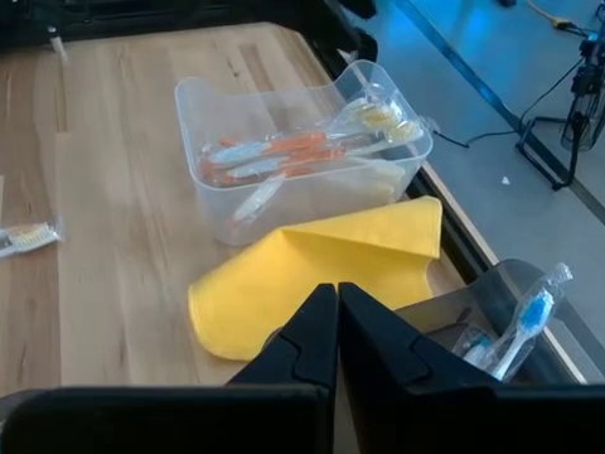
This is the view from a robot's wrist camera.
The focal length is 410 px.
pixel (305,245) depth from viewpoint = 12.8 inches
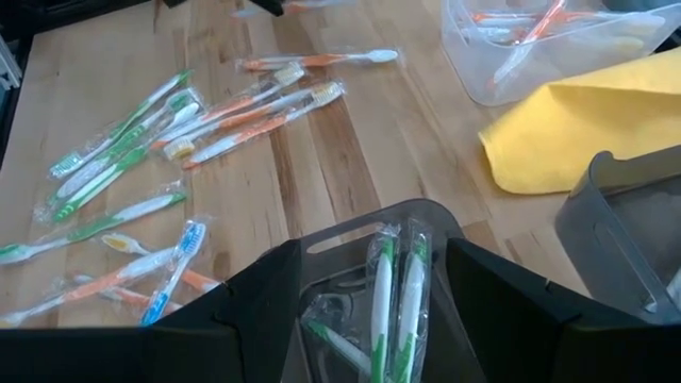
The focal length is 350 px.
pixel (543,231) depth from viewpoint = 11.2 inches
